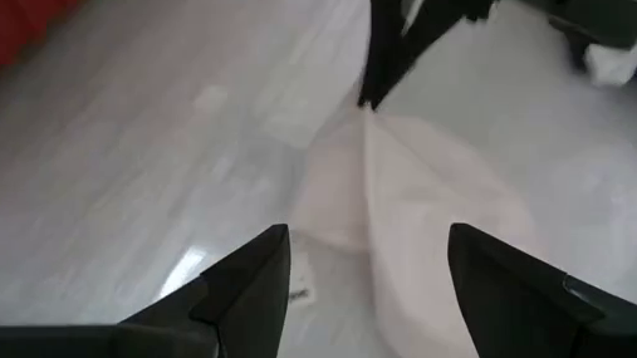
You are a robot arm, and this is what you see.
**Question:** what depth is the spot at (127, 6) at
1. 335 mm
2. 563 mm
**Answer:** 1. 335 mm

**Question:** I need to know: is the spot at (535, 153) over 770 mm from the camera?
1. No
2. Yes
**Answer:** 1. No

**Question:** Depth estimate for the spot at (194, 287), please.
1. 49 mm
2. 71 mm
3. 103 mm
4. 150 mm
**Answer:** 2. 71 mm

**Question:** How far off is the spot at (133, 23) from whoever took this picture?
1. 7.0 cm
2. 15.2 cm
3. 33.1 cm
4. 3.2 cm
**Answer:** 3. 33.1 cm

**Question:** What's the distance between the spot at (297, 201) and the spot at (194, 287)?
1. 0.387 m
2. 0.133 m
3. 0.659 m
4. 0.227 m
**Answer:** 4. 0.227 m

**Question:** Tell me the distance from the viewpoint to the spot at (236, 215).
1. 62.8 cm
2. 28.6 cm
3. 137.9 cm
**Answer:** 2. 28.6 cm

